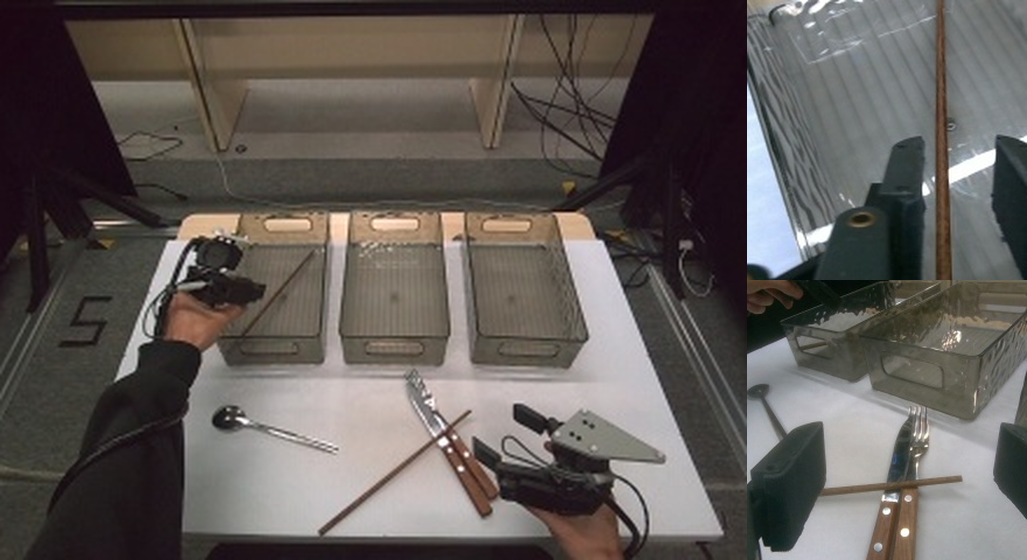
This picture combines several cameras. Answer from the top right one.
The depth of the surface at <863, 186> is 19cm.
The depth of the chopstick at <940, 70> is 21cm.
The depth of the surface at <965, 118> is 20cm.
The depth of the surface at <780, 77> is 19cm.
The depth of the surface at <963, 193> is 18cm.
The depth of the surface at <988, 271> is 16cm.
